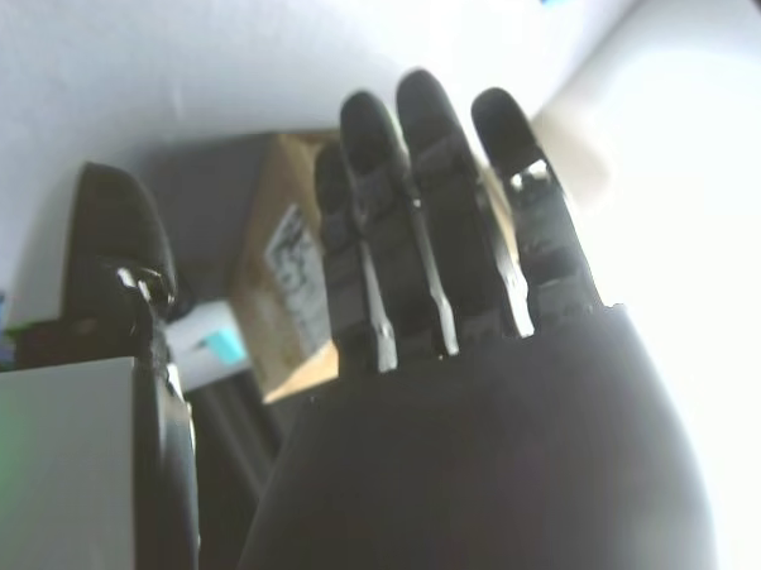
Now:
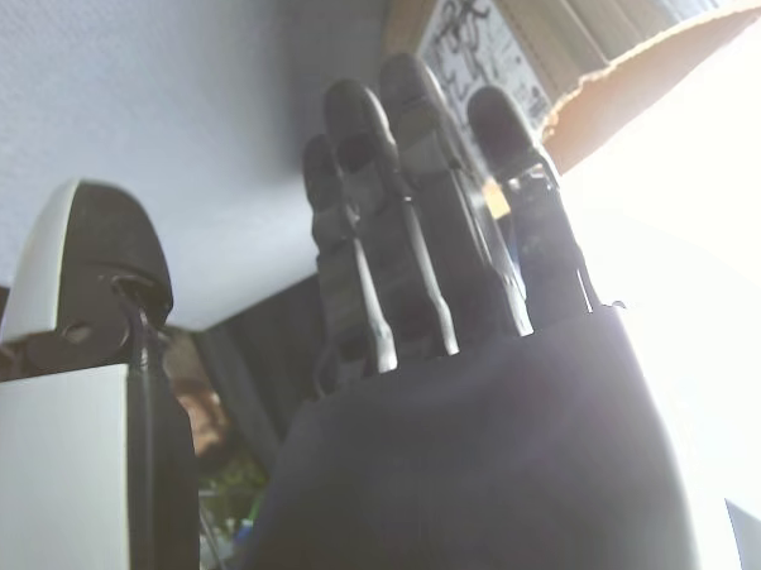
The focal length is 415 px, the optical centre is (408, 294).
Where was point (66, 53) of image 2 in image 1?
out of view
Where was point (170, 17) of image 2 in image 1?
[38, 204]
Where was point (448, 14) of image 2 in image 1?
[286, 235]
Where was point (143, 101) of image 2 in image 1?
out of view
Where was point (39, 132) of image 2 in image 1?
out of view
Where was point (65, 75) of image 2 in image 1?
out of view
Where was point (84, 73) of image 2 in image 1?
out of view
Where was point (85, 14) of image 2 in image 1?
out of view
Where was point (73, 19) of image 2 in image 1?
out of view
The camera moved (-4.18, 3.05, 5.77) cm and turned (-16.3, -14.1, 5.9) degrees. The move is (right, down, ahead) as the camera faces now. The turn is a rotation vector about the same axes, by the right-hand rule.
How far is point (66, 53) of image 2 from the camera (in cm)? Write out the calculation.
Match in image 1: out of view, so can't triangulate
Estimated depth ≈ 18.3 cm
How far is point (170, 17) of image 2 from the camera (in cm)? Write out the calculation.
Match in image 1: (38, 204)
Lens distortion: small
With the camera's turn undone = (38, 204) rotated by (16.3, 14.1, -5.9) degrees = (157, 129)
Parallax in y = 129 - 17 = 112 px
Pixels from centre = 129 - 294 = -165 px
Depth = (focal length · move down - pixels from centre · move ahead) / parallax = (415 · 3.05 - (-165) · 5.77) / 112 = (1265.75 - (-952.05)) / 112 = 2217.8 / 112 = 19.8 cm
